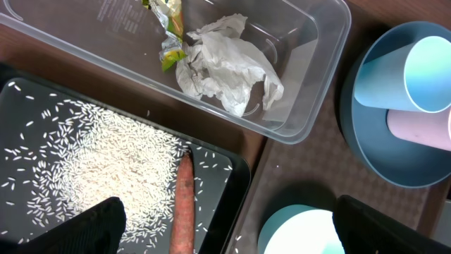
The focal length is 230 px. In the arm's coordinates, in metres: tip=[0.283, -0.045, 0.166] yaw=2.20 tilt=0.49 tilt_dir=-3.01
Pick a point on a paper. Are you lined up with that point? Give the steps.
Paper: at (226, 64)
Where the gripper would land: (189, 151)
Error right in the picture ≈ 0.029 m
Error up in the picture ≈ 0.088 m
Picture right, in the arm's axes = (cos(yaw), sin(yaw)) = (cos(2.20), sin(2.20)) = (-0.589, 0.808)
Picture up, in the arm's axes = (-sin(yaw), cos(yaw)) = (-0.808, -0.589)
Move = error right × picture right + error up × picture up = 0.029 × (-0.589, 0.808) + 0.088 × (-0.808, -0.589) = (-0.088, -0.028) m
Goal = tip + move = (0.283, -0.045) + (-0.088, -0.028) = (0.195, -0.073) m
Length of the move = √((-0.088)² + (-0.028)²) = 0.092 m
Lined up (within 0.02 m)? 0.092 ≥ 0.02, so no
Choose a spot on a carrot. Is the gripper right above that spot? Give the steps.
Carrot: at (182, 236)
Where the gripper would land: (189, 151)
Error right in the picture ≈ -0.009 m
Error up in the picture ≈ -0.089 m
Picture right, in the arm's axes = (cos(yaw), sin(yaw)) = (cos(2.20), sin(2.20)) = (-0.589, 0.808)
Picture up, in the arm's axes = (-sin(yaw), cos(yaw)) = (-0.808, -0.589)
Move = error right × picture right + error up × picture up = -0.009 × (-0.589, 0.808) + (-0.089) × (-0.808, -0.589) = (0.077, 0.045) m
Goal = tip + move = (0.283, -0.045) + (0.077, 0.045) = (0.360, 0.000) m
Length of the move = √(0.077² + 0.045²) = 0.089 m
Lined up (within 0.02 m)? 0.089 ≥ 0.02, so no
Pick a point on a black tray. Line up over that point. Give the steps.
Black tray: at (220, 201)
Where the gripper would land: (189, 151)
Error right in the picture ≈ 0.037 m
Error up in the picture ≈ -0.061 m
Picture right, in the arm's axes = (cos(yaw), sin(yaw)) = (cos(2.20), sin(2.20)) = (-0.589, 0.808)
Picture up, in the arm's axes = (-sin(yaw), cos(yaw)) = (-0.808, -0.589)
Move = error right × picture right + error up × picture up = 0.037 × (-0.589, 0.808) + (-0.061) × (-0.808, -0.589) = (0.027, 0.066) m
Goal = tip + move = (0.283, -0.045) + (0.027, 0.066) = (0.310, 0.021) m
Length of the move = √(0.027² + 0.066²) = 0.071 m
Lined up before moving (within 0.02 m)? 0.071 ≥ 0.02, so no
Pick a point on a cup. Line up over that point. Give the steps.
Cup: at (403, 81)
Where the gripper would land: (189, 151)
Error right in the picture ≈ 0.207 m
Error up in the picture ≈ 0.077 m
Picture right, in the arm's axes = (cos(yaw), sin(yaw)) = (cos(2.20), sin(2.20)) = (-0.589, 0.808)
Picture up, in the arm's axes = (-sin(yaw), cos(yaw)) = (-0.808, -0.589)
Move = error right × picture right + error up × picture up = 0.207 × (-0.589, 0.808) + 0.077 × (-0.808, -0.589) = (-0.184, 0.122) m
Goal = tip + move = (0.283, -0.045) + (-0.184, 0.122) = (0.099, 0.077) m
Length of the move = √((-0.184)² + 0.122²) = 0.221 m
Lined up before moving (within 0.02 m)? 0.221 ≥ 0.02, so no
